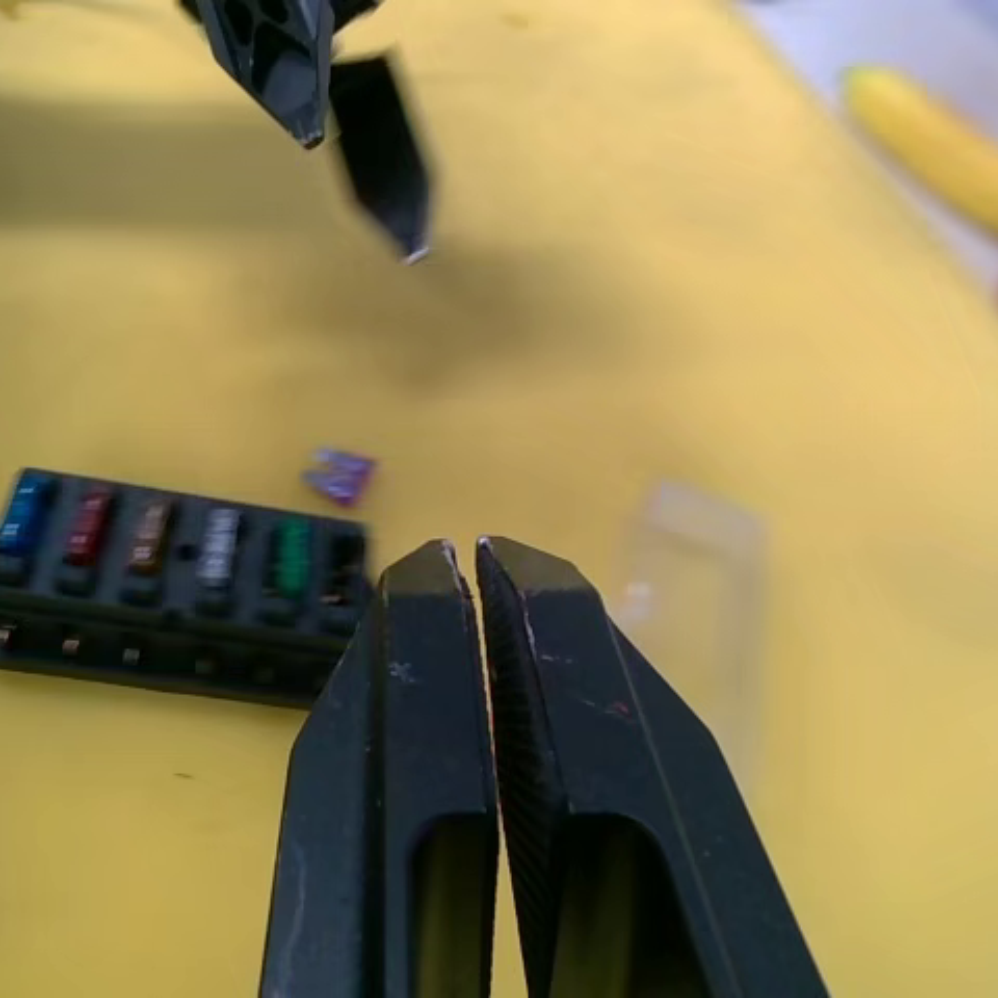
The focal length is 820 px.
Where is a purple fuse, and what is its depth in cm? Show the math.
Pixel: (342, 473)
Edge pixels: (314, 461), (365, 486)
Apparent size = √((365 − 314)² + (486 − 461)²) = 57 px
Actual size ≈ 1.6 cm
Depth = focal length × actual size ÷ apparent size = 820 × 1.6 ÷ 57 = 23.0 cm
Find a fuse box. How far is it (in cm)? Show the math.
Pixel: (107, 581)
Edge pixels: (149, 687), (181, 494)
Apparent size = √((181 − 149)² + (687 − 494)²) = 196 px
Actual size ≈ 4.5 cm
Depth = focal length × actual size ÷ apparent size = 820 × 4.5 ÷ 196 = 18.8 cm
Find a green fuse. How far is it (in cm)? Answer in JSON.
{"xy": [296, 531], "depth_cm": 19.2}
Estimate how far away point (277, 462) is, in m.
0.235
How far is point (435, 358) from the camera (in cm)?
27.1
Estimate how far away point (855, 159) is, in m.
0.426
